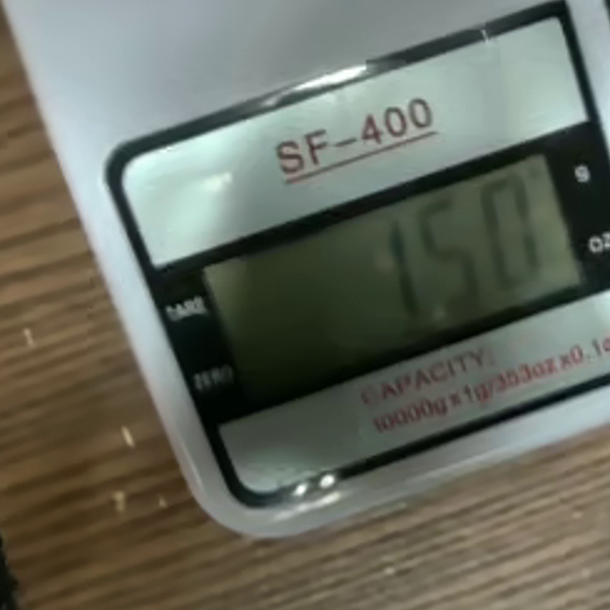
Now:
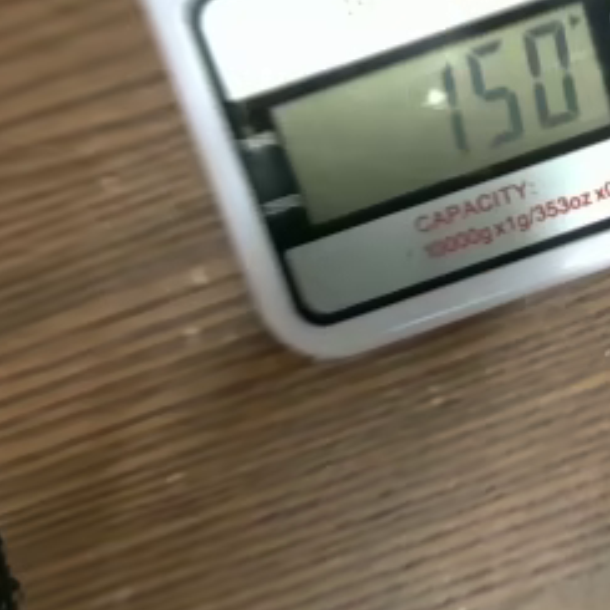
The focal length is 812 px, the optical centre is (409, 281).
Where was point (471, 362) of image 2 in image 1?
[428, 528]
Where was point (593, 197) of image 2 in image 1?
[558, 364]
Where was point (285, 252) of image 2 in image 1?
[215, 428]
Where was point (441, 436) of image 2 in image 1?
[396, 609]
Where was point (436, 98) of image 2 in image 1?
[383, 260]
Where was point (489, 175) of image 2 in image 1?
[442, 342]
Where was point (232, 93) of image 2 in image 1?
[156, 257]
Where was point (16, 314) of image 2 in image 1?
out of view
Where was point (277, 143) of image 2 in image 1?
[206, 310]
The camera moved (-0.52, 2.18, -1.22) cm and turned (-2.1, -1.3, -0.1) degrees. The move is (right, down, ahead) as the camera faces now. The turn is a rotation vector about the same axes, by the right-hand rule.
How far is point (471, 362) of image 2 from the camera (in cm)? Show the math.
Match in image 1: (428, 528)
Lens distortion: small
Without the rotation = (428, 528) rotated by (2.1, 1.3, 0.1) degrees = (446, 496)
Shift in y = 496 - 362 = 134 px
Pixels from centre = 496 - 281 = 215 px
Depth = (focal length * move down - pixels from centre * move ahead) / shift = (812 * 2.18 - 215 * (-1.22)) / 134 = (1770.16 - (-262.3)) / 134 = 2032.46 / 134 = 15.2 cm
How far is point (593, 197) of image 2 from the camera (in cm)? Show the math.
Match in image 1: (558, 364)
Lens distortion: small
Without the rotation = (558, 364) rotated by (2.1, 1.3, 0.1) degrees = (577, 335)
Shift in y = 335 - 197 = 138 px
Pixels from centre = 335 - 281 = 54 px
Depth = (focal length * move down - pixels from centre * move ahead) / shift = (812 * 2.18 - 54 * (-1.22)) / 138 = (1770.16 - (-65.88)) / 138 = 1836.04 / 138 = 13.3 cm
